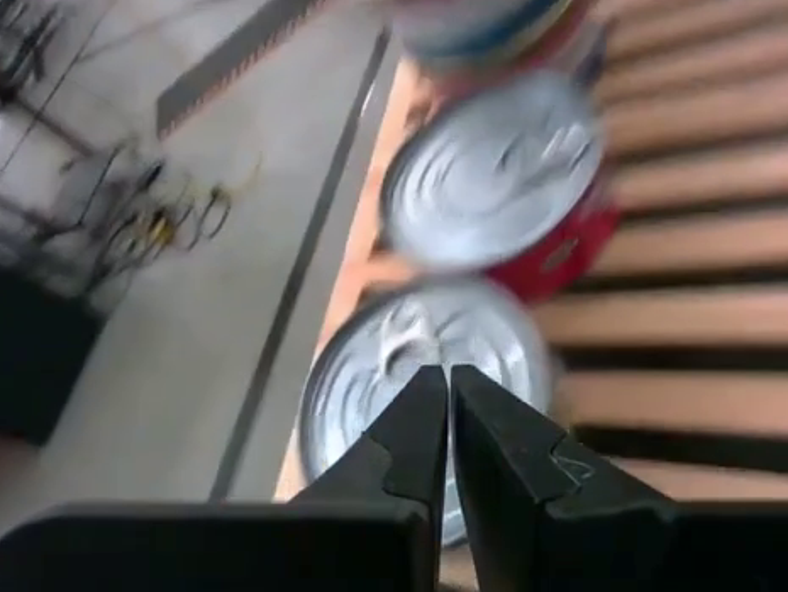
(1) Check whether the width of the can at pixel <497, 207> is under 100 mm. (yes/no)
Solution: yes
(2) distance camera the can at pixel <497, 207>
Answer in millimeters. Roughly is fine. Reply in plain English.
Solution: Roughly 187 mm.
